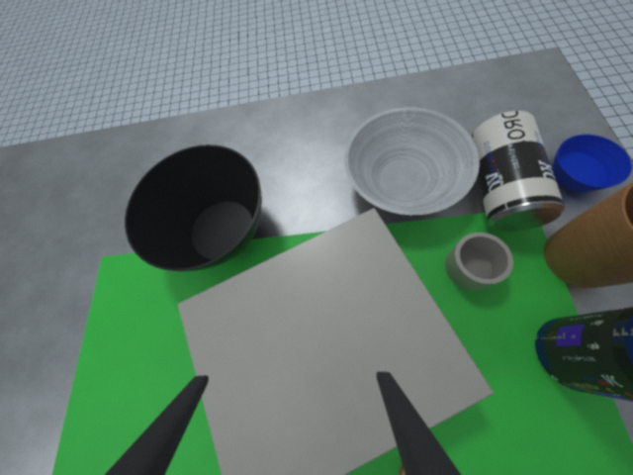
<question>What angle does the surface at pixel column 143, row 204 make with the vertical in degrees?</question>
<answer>17 deg.</answer>
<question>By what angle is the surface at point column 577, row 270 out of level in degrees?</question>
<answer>86 deg.</answer>
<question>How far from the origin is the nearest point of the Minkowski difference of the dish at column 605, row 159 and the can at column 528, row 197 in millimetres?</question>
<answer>27 mm.</answer>
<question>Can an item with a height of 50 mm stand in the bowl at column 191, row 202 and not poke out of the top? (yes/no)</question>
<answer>Yes.</answer>
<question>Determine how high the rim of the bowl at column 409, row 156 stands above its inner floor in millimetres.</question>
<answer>44 mm.</answer>
